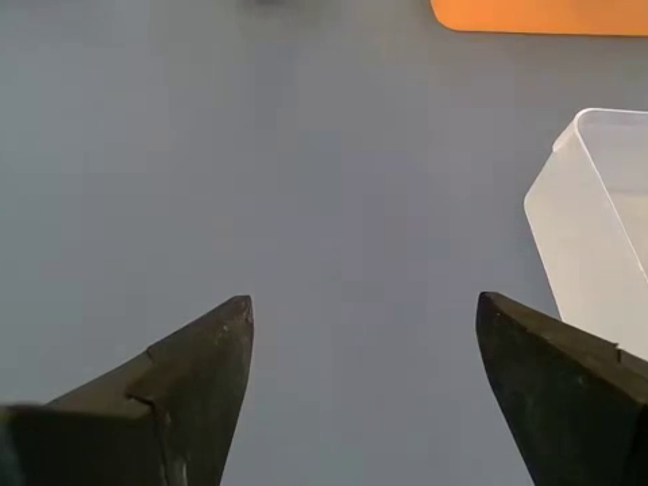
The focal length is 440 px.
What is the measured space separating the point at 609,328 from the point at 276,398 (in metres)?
0.162

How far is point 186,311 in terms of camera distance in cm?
21.9

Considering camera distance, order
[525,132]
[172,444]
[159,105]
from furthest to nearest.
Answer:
1. [525,132]
2. [159,105]
3. [172,444]

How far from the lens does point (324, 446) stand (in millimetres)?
198

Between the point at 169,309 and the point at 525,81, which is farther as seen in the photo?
the point at 525,81

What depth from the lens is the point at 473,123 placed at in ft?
1.023

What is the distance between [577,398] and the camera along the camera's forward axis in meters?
0.071

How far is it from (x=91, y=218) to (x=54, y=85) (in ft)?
0.350

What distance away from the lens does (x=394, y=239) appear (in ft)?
0.841

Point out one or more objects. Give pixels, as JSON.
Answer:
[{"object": "clear translucent plastic rectangular tray", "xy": [590, 257]}]

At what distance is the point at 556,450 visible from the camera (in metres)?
0.076

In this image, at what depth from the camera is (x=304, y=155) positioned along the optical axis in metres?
0.277

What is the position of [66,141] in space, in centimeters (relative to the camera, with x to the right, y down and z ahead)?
(-15.4, -6.1, 25.8)

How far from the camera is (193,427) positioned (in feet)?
0.226

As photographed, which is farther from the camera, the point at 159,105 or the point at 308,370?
the point at 159,105

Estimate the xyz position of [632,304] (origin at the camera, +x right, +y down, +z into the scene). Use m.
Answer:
(0.136, 0.027, 0.192)

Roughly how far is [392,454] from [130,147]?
0.733ft

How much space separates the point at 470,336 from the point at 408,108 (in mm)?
166
